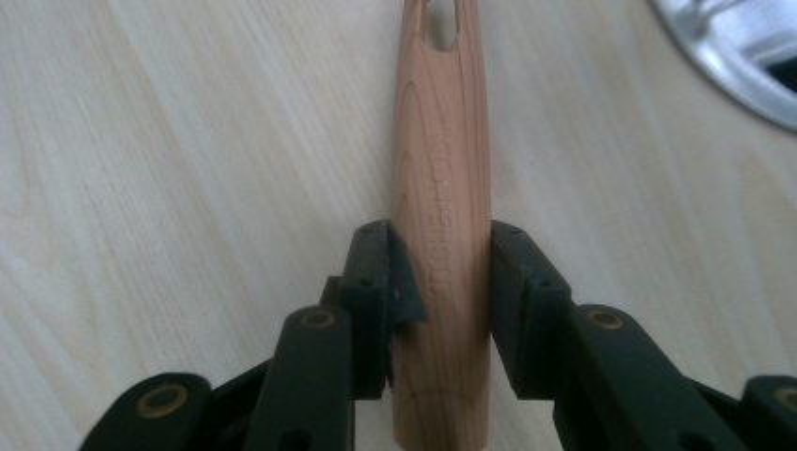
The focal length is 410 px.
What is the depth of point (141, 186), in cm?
11.7
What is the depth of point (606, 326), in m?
0.065
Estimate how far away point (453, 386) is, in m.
0.077
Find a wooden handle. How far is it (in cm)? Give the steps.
Position in the image: (440, 164)
Opposite edges: (393, 225), (489, 225)
Apparent span = 489 - 393 = 96 px
Physical span ~ 2.0 cm
Depth = focal length * physical span / apparent span = 410 * 2.0 / 96 = 8.5 cm
